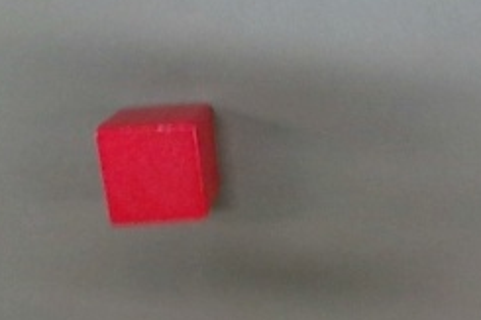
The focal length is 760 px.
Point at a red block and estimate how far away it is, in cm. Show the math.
Location: (158, 150)
Endpoints: (153, 106), (162, 219)
Size in the image = √((162 - 153)² + (219 - 106)²) = 113 px
True size ≈ 5.8 cm
Distance from the camera = focal length × true size / size in the image = 760 × 5.8 / 113 = 39.0 cm
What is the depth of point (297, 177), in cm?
41.5
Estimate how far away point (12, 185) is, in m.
0.422
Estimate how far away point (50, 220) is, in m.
0.428
